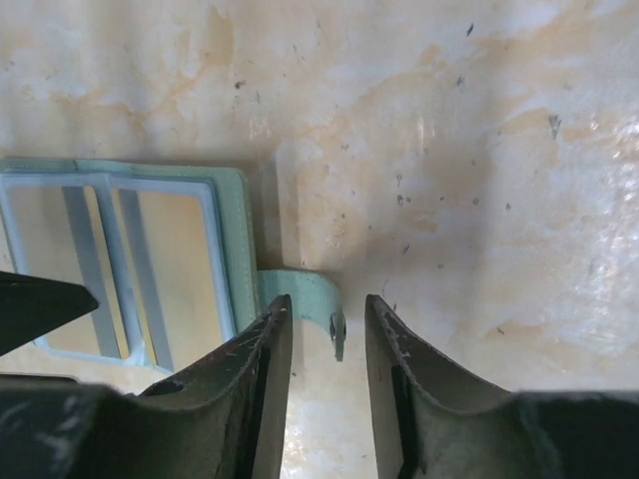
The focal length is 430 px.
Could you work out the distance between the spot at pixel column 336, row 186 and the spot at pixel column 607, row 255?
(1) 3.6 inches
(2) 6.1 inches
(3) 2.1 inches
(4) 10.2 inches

(1)

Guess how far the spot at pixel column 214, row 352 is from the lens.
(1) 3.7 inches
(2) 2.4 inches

(1)

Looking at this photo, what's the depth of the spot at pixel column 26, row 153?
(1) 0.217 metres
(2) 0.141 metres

(1)

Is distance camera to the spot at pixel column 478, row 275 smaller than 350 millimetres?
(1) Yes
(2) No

(1)

